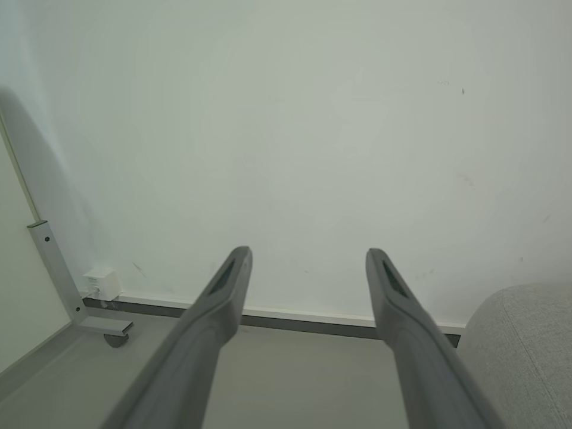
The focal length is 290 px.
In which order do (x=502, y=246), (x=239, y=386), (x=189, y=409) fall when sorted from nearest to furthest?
(x=189, y=409) < (x=502, y=246) < (x=239, y=386)

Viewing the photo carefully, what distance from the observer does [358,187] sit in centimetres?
63.7

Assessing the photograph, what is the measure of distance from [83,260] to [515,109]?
1.266m

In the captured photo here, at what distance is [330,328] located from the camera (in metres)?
0.789

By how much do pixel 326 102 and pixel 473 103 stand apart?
0.277m

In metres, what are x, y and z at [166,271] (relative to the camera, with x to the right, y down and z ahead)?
(-0.369, 0.179, 0.916)

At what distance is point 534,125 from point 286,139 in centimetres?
47.8

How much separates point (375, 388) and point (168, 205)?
699mm

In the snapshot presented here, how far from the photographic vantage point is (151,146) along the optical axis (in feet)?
2.547

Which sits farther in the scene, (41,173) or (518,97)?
(41,173)

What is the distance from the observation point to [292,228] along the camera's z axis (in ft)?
2.377

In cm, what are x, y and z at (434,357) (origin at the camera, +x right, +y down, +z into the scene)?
(3.5, 3.4, 6.3)

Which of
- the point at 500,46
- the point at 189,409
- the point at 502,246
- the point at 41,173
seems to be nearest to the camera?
the point at 189,409

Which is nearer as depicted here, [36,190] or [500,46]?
[500,46]

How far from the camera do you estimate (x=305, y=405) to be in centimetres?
60.5

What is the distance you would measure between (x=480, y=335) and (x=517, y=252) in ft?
1.031

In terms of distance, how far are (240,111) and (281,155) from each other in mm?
130

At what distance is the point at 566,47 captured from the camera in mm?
442

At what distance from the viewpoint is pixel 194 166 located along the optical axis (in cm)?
75.5

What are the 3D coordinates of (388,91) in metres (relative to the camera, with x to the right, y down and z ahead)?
(0.195, -0.236, 0.558)

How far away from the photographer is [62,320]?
850mm

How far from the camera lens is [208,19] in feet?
2.061

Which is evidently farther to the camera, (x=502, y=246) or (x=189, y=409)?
(x=502, y=246)
